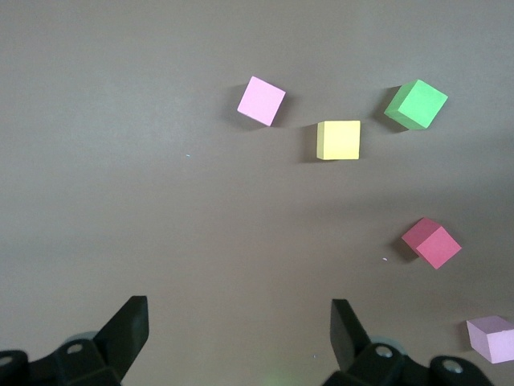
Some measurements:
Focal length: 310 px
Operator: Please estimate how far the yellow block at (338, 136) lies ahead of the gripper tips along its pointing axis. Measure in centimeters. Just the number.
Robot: 36.5
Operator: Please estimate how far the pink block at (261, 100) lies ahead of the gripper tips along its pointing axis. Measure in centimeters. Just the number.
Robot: 35.5
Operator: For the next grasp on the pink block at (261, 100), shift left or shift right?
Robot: right
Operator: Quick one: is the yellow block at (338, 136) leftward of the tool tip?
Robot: no
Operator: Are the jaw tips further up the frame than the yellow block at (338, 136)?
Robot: no
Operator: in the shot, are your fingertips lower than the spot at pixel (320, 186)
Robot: yes
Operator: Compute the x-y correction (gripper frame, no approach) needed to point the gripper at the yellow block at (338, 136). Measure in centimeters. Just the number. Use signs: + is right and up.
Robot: [14.1, 13.0]
